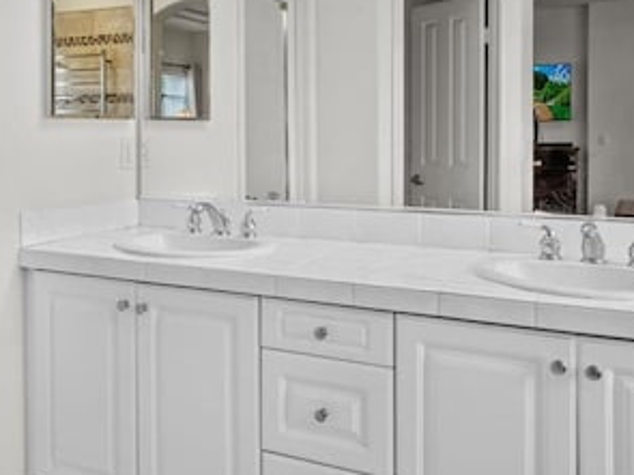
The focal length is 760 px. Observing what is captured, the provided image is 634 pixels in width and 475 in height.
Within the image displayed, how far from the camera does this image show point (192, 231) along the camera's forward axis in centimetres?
258

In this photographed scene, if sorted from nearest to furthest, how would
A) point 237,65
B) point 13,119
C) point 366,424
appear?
point 366,424
point 13,119
point 237,65

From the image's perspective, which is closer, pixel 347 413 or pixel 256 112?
pixel 347 413

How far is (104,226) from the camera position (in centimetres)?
259

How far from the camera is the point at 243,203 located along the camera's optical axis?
2.63m

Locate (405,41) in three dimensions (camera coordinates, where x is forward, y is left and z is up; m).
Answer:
(2.32, -0.27, 0.61)

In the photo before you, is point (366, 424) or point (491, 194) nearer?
point (366, 424)

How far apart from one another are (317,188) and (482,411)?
102 cm

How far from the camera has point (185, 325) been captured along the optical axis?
2042mm

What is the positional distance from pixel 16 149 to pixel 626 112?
176 cm

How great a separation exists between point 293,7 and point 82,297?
1.15 meters

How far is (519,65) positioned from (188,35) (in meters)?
1.17

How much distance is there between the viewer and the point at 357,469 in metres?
1.87

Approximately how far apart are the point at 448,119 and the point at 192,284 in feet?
2.99

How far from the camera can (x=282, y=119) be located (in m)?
2.53

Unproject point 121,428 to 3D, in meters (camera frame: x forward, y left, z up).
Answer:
(2.17, 0.55, -0.53)

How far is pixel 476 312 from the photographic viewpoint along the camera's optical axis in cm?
170

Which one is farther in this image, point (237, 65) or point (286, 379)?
point (237, 65)

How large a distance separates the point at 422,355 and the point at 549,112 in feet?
2.73

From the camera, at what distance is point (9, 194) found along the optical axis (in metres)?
2.20

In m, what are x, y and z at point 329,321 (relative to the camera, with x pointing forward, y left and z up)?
(1.86, -0.03, -0.20)

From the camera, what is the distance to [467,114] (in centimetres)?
226

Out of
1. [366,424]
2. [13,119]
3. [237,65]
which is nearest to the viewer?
[366,424]
